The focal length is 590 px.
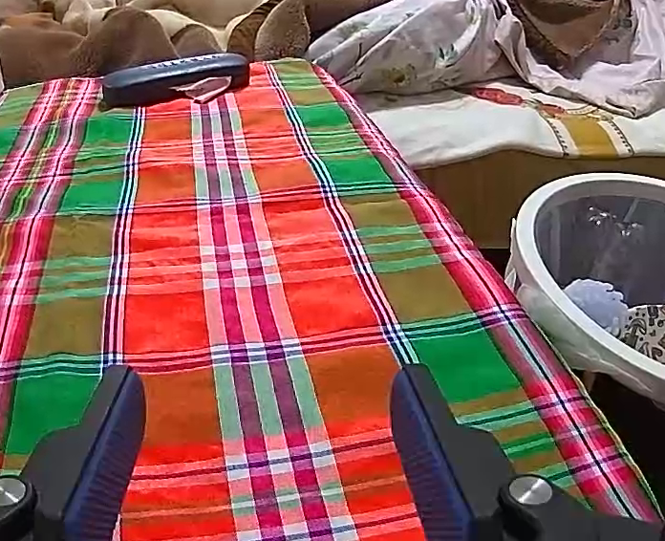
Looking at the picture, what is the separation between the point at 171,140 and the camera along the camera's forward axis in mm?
458

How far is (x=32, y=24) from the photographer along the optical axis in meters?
0.832

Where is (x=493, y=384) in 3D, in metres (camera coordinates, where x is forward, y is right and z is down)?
(0.264, 0.075, 0.053)

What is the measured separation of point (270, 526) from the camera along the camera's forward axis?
0.656 feet

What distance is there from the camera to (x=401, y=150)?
29.99 inches

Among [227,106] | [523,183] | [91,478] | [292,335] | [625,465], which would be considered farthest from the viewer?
[523,183]

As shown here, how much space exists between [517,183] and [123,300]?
64.1 cm

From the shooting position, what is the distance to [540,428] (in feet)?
0.792

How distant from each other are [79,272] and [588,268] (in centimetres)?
38.3

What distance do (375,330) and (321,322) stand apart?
0.027 metres

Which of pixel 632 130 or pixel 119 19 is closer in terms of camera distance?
pixel 119 19

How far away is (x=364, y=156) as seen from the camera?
1.466 ft

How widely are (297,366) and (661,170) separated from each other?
2.706 feet

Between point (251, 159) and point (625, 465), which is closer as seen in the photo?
point (625, 465)

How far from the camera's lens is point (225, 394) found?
0.251 metres

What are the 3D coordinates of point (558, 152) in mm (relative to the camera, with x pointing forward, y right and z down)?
(791, 328, -163)

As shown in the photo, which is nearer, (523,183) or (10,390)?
(10,390)

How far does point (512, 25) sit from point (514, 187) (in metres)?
0.356

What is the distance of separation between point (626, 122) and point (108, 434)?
98.6cm

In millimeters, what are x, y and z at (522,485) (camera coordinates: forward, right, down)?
(82, 29, 33)

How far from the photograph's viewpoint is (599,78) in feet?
3.192

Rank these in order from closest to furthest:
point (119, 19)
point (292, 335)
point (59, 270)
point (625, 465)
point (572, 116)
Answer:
point (625, 465) → point (292, 335) → point (59, 270) → point (119, 19) → point (572, 116)

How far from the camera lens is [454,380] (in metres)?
0.265
